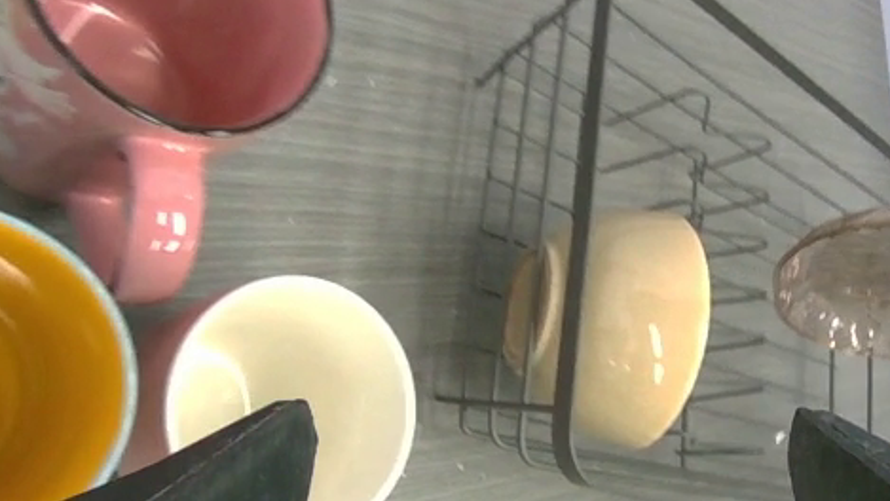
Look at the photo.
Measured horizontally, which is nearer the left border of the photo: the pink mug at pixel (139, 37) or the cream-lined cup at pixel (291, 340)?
The pink mug
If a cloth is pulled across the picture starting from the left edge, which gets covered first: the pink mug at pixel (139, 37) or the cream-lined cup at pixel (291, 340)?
The pink mug
